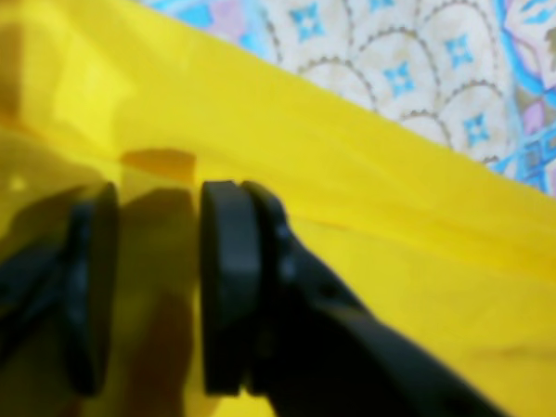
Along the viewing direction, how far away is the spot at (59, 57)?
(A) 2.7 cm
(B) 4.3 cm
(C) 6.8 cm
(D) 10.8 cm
D
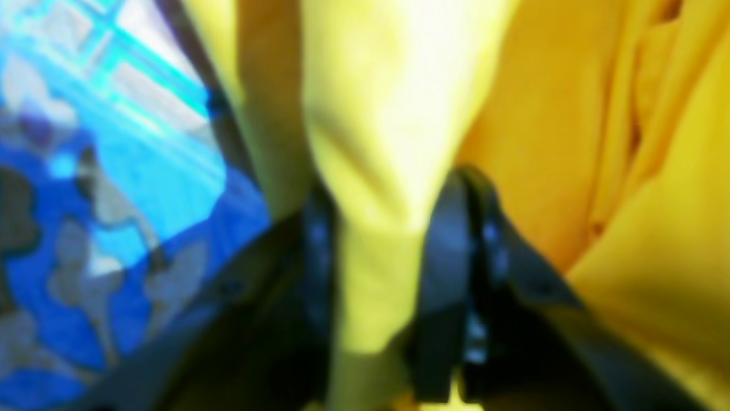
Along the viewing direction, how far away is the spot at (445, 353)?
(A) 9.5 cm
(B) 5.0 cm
A
